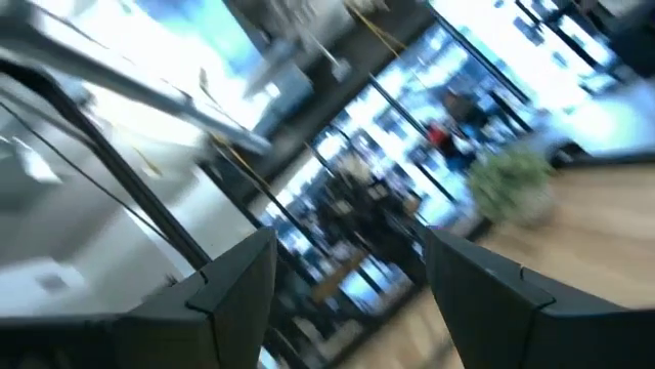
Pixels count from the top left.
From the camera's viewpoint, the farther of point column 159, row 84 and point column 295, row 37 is point column 295, row 37.
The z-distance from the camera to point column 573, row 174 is 0.6 m.
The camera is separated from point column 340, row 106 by 4.4 m.
